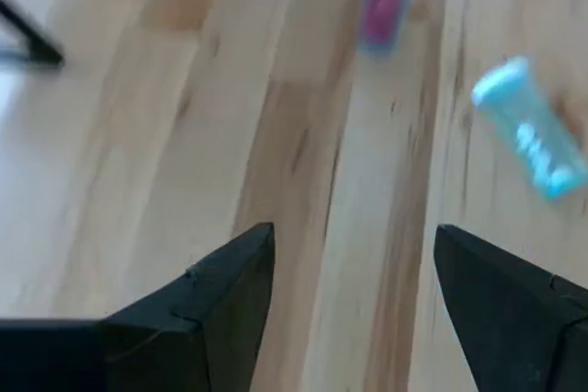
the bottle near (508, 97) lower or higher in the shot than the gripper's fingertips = Higher.
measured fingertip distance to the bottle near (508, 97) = 5 inches.
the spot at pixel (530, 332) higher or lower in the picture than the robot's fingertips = Lower.
